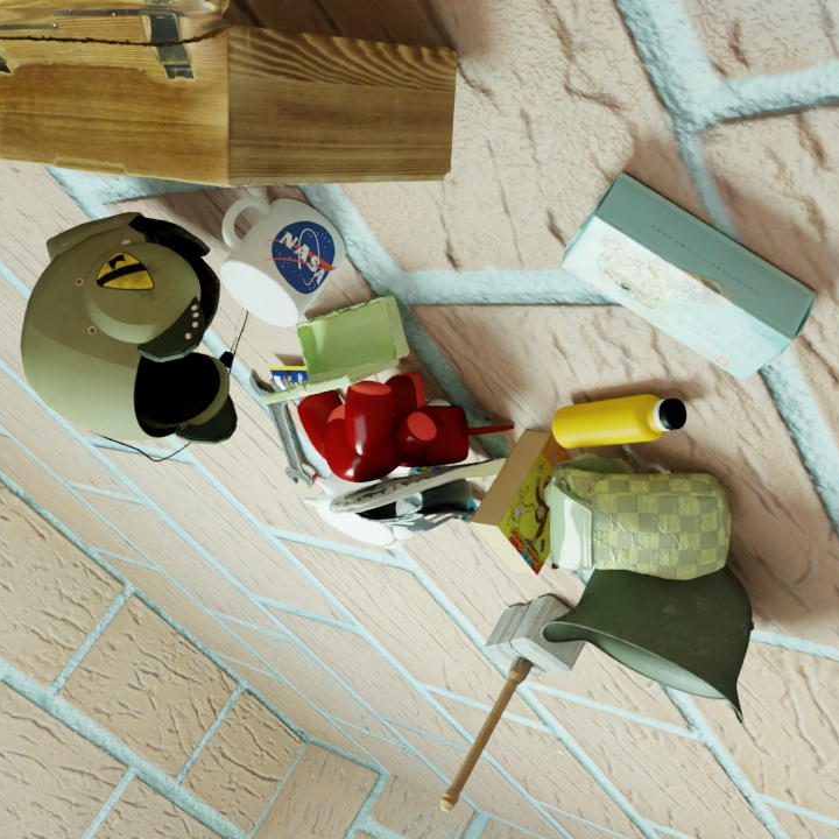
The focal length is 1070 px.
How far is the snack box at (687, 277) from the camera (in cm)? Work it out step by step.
Edges: (587, 216), (790, 343)
Actual size ≈ 17.9 cm
Size in pixels = √((790 − 587)² + (343 − 216)²) = 239 px
Depth = focal length × actual size / size in pixels = 1070 × 17.9 / 239 = 80.1 cm
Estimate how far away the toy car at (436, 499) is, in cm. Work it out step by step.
Edges: (408, 516), (475, 503)
Actual size ≈ 8.8 cm
Size in pixels = √((475 − 408)² + (516 − 503)²) = 68 px
Depth = focal length × actual size / size in pixels = 1070 × 8.8 / 68 = 138.5 cm
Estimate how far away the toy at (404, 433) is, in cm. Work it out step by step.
Edges: (328, 466), (512, 426)
Actual size ≈ 20.8 cm
Size in pixels = √((512 − 328)² + (466 − 426)²) = 188 px
Depth = focal length × actual size / size in pixels = 1070 × 20.8 / 188 = 118.4 cm
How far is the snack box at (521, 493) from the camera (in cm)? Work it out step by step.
Edges: (539, 430), (510, 570)
Actual size ≈ 15.4 cm
Size in pixels = √((539 − 510)² + (570 − 430)²) = 143 px
Depth = focal length × actual size / size in pixels = 1070 × 15.4 / 143 = 115.2 cm
